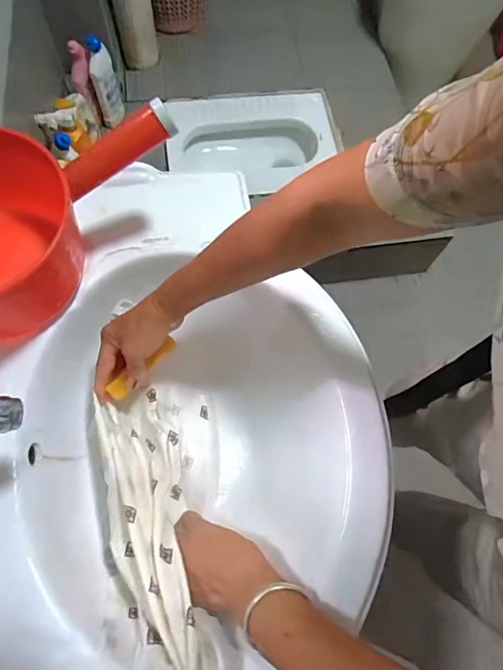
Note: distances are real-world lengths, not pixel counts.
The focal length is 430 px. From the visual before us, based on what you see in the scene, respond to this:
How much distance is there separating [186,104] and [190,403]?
42.72 inches

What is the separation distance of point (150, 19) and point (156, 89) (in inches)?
7.41

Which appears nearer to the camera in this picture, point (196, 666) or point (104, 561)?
point (196, 666)

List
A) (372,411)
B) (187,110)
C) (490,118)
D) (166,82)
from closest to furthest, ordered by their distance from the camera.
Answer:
(490,118)
(372,411)
(187,110)
(166,82)

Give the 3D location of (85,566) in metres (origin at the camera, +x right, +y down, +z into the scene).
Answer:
(-0.168, 0.234, 0.433)

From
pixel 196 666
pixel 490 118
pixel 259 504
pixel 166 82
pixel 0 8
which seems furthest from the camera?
pixel 166 82

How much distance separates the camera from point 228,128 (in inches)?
51.95

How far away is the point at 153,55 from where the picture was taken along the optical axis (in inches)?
54.34

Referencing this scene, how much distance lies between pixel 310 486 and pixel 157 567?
0.203 meters

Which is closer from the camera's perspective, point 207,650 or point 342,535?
point 207,650

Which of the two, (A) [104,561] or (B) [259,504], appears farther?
(B) [259,504]

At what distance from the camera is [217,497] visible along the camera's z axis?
19.37 inches

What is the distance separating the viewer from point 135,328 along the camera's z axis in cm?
44.1

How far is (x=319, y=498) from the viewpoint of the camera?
1.683ft

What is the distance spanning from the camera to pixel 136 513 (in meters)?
0.419

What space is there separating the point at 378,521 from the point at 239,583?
0.669ft

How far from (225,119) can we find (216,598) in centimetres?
128.7

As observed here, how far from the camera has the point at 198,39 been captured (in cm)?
140.5

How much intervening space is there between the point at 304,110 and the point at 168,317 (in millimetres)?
1111

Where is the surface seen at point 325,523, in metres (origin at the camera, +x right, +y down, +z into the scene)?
(0.086, 0.219, 0.499)

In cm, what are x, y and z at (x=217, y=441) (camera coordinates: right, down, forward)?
(-4.2, 12.9, 51.9)

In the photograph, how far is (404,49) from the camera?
4.489ft

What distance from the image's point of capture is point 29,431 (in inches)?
17.46
